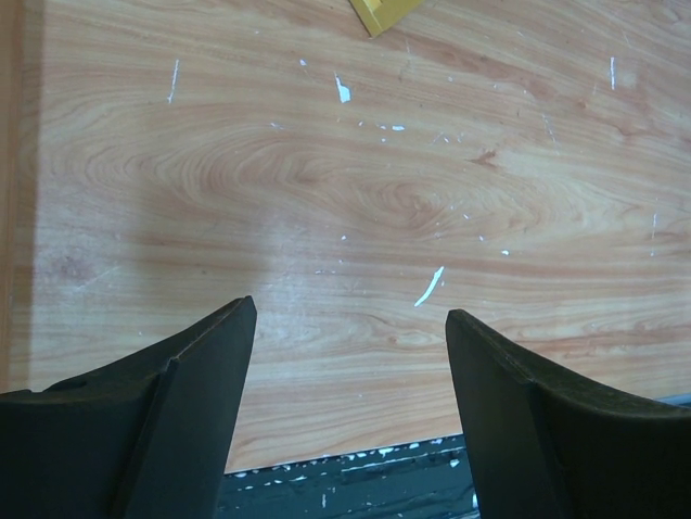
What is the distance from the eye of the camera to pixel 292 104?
0.24 metres

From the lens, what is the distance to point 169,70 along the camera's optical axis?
8.34 inches

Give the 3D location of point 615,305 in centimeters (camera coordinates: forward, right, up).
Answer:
(37.7, 24.5, -4.2)

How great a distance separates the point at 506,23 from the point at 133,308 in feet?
1.00

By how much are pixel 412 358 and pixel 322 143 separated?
15.3 centimetres

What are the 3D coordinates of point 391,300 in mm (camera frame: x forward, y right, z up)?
(277, 30, -27)

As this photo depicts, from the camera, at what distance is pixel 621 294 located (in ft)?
1.24

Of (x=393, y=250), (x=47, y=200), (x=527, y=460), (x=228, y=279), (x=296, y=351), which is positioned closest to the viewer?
(x=527, y=460)

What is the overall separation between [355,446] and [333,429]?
2.2cm

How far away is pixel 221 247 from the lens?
230 mm

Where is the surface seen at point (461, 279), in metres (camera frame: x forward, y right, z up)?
(0.300, 0.082, -0.014)

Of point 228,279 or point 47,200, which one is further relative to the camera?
point 228,279

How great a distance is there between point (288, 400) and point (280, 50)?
20.0cm

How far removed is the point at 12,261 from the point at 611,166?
0.42 metres

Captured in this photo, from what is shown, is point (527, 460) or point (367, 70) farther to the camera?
point (367, 70)

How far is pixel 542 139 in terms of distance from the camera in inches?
12.70

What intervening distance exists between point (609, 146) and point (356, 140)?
24.1cm

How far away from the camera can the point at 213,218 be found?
22.7 cm

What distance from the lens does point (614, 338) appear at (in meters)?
0.38

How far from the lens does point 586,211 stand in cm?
35.0

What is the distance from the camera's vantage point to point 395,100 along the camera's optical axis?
10.49 inches

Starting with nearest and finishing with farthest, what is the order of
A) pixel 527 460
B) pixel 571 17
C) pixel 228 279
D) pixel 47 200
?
pixel 527 460 → pixel 47 200 → pixel 228 279 → pixel 571 17

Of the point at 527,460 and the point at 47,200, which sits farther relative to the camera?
the point at 47,200
